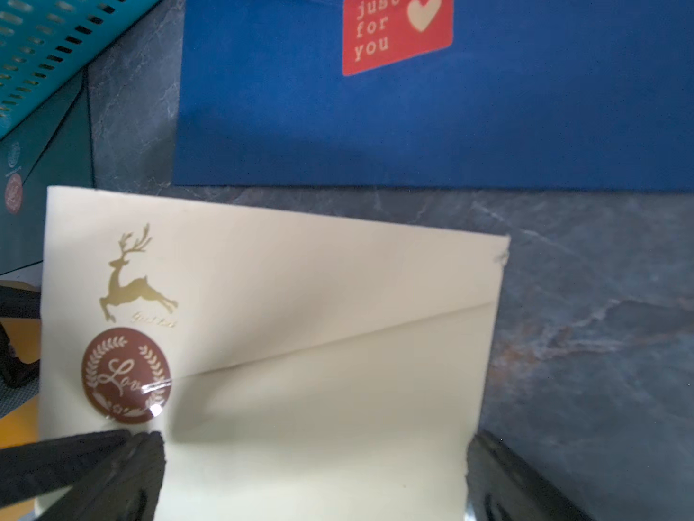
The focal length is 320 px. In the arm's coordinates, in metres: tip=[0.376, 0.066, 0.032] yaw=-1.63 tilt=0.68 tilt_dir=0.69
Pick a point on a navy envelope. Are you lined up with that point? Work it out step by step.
Navy envelope: at (589, 85)
Going straight down, the gripper lands at: (337, 427)
Offset right in the picture ≈ 0.068 m
Offset up in the picture ≈ 0.095 m
Picture right, in the arm's axes = (cos(yaw), sin(yaw)) = (cos(-1.63), sin(-1.63)) = (-0.059, -0.998)
Picture up, in the arm's axes = (-sin(yaw), cos(yaw)) = (0.998, -0.059)
Move = offset right · picture right + offset up · picture up = 0.068 · (-0.059, -0.998) + 0.095 · (0.998, -0.059) = (0.091, -0.073) m
New position = tip + move = (0.376, 0.066) + (0.091, -0.073) = (0.467, -0.007) m
Length of the move = √(0.091² + (-0.073)²) = 0.117 m
Lined up (within 0.02 m)? 0.117 ≥ 0.02, so no
